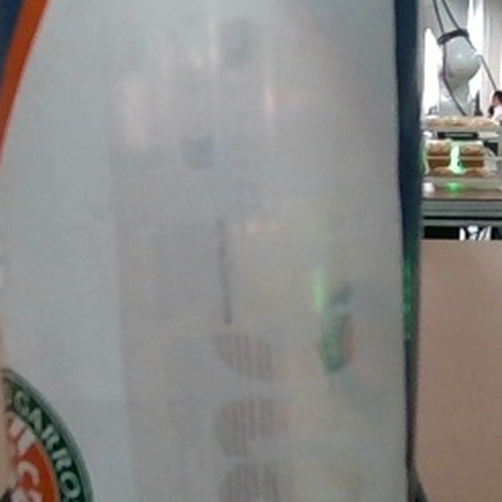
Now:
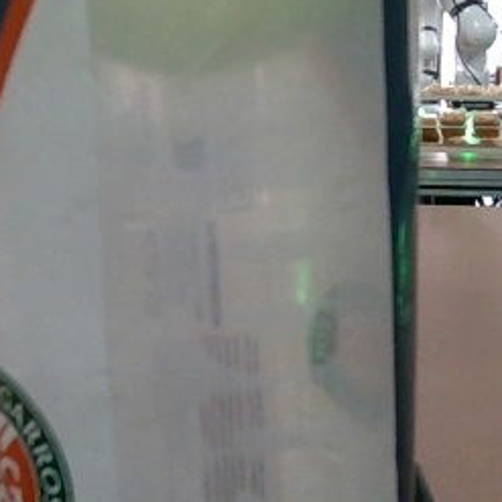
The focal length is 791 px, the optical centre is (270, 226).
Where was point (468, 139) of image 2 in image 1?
[453, 169]
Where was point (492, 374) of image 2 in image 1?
[497, 420]
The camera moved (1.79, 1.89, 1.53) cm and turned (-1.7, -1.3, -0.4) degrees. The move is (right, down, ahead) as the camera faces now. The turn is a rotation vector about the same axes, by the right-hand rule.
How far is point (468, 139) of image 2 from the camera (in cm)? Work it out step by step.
Match in image 1: (453, 169)
Lens distortion: small
With the camera's turn undone = (453, 169) rotated by (1.7, 1.3, 0.4) degrees = (473, 146)
Parallax in y = 146 - 139 = 7 px, too small to triangulate
Depth by eye ~ 201.1 cm
